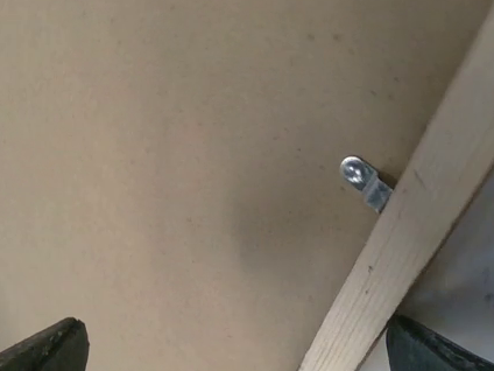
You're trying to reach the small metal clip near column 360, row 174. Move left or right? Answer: right
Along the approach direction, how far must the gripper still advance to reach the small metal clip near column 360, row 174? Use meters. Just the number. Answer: 0.025
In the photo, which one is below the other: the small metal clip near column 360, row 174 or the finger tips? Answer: the finger tips
